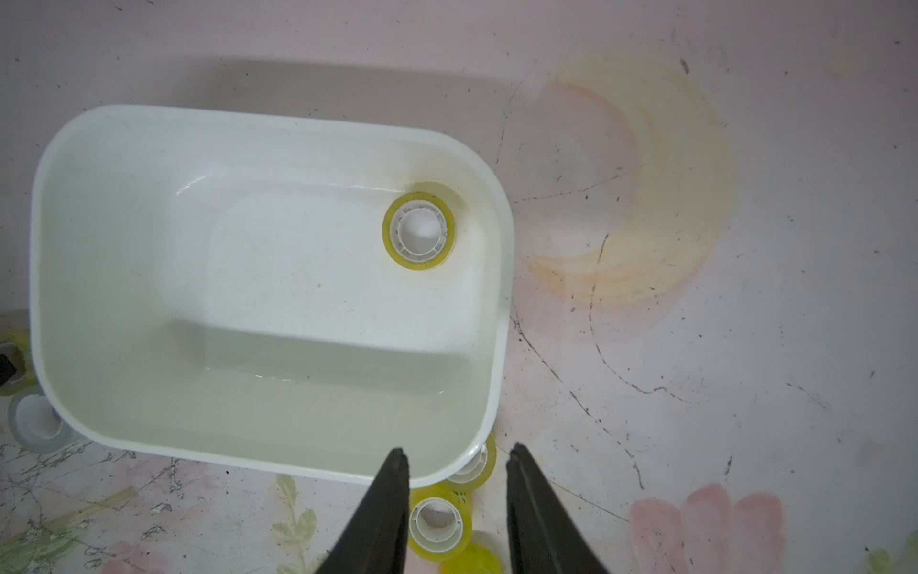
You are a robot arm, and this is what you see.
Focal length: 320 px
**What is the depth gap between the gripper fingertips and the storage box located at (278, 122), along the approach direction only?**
0.110 m

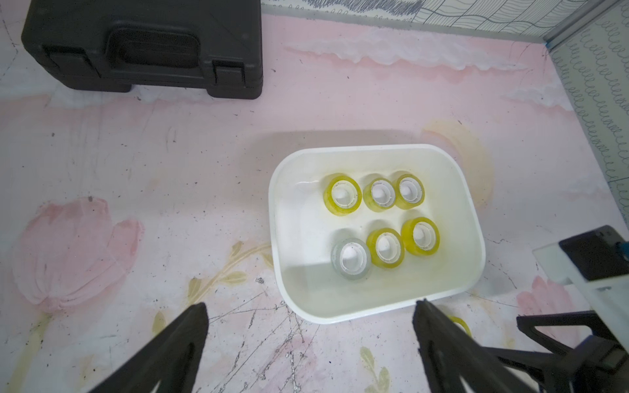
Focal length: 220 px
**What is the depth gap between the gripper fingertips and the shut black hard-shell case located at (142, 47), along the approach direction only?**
0.239 m

